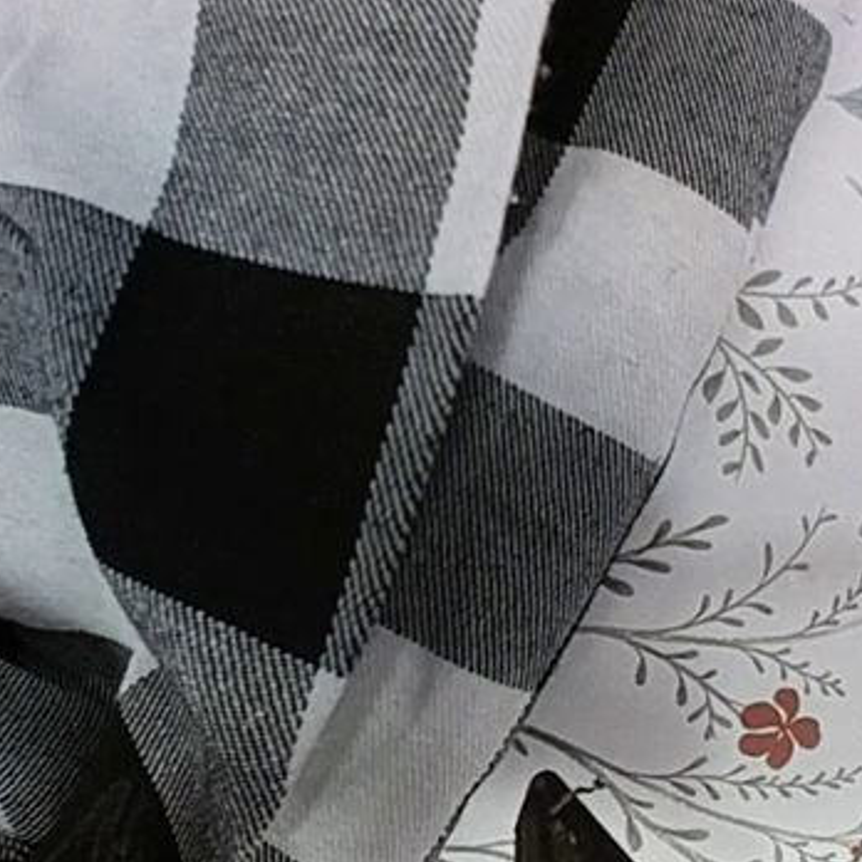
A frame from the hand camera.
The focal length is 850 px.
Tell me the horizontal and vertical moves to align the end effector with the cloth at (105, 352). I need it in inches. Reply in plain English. Lining the jaws up with the cloth at (105, 352) requires a translation of 1.2 inches left and 1.7 inches up.
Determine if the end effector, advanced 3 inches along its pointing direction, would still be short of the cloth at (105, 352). No
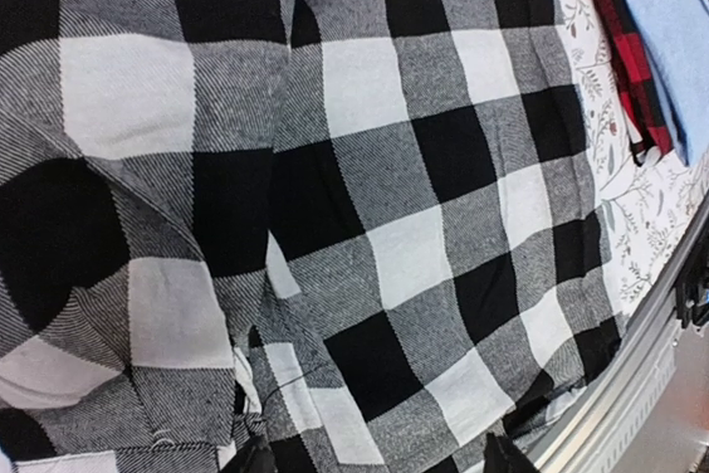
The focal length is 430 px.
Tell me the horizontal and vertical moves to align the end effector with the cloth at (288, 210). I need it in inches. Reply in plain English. Lining the jaws up with the cloth at (288, 210) requires a translation of 1.3 inches left and 1.2 inches up.
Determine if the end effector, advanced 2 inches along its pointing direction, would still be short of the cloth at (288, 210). Yes
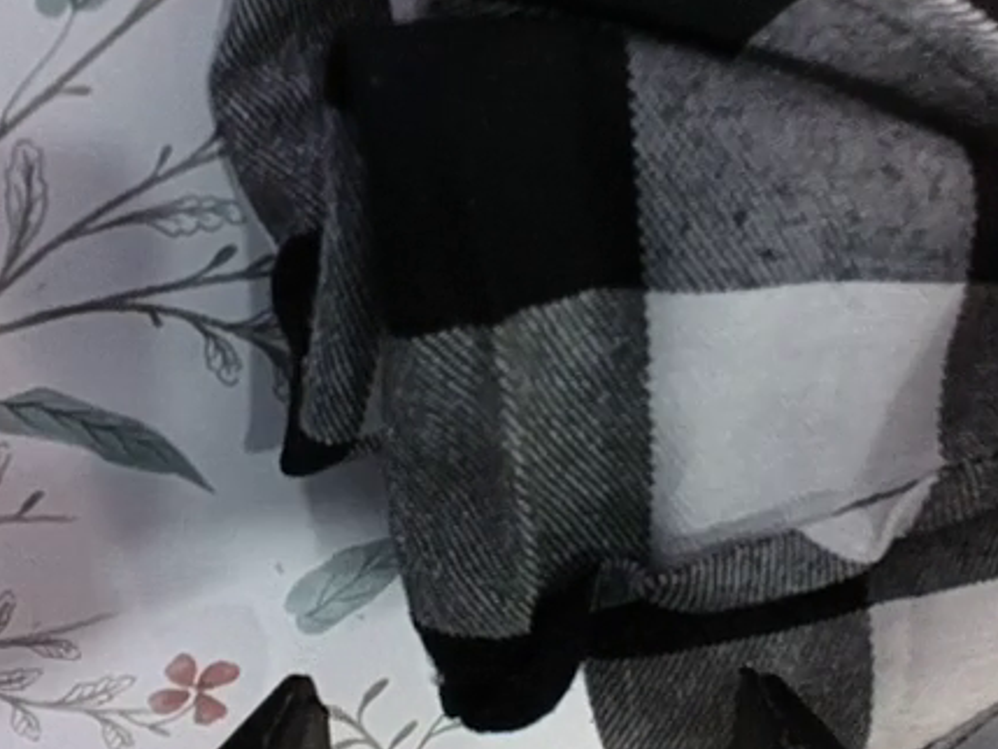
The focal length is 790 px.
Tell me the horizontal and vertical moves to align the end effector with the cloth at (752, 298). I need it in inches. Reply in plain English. Lining the jaws up with the cloth at (752, 298) requires a translation of 0.9 inches right and 2.1 inches up.
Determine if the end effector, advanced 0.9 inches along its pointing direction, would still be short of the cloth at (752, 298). No
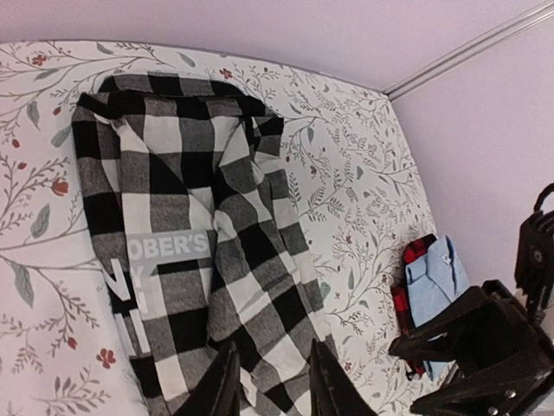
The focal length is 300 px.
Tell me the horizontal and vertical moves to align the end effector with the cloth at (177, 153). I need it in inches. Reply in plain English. Lining the jaws up with the cloth at (177, 153) requires a translation of 3.8 inches left and 0.5 inches up.
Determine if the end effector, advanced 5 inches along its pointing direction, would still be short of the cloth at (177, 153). Yes
